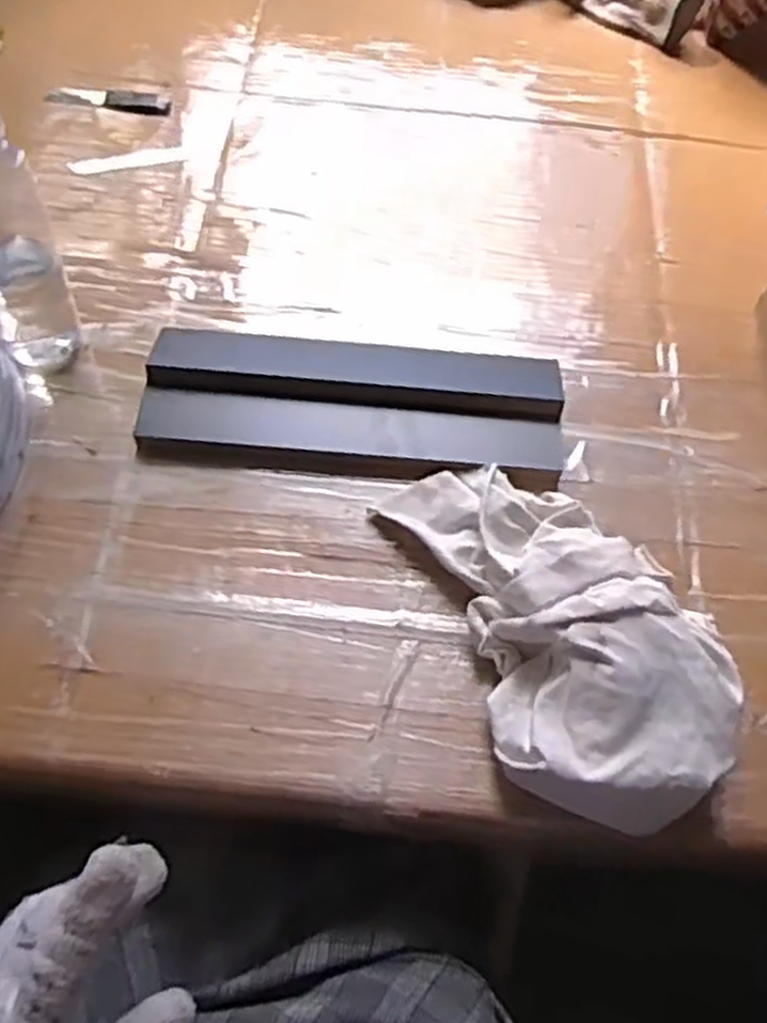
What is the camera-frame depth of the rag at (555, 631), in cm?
48.2
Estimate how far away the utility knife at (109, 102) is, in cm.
75.3
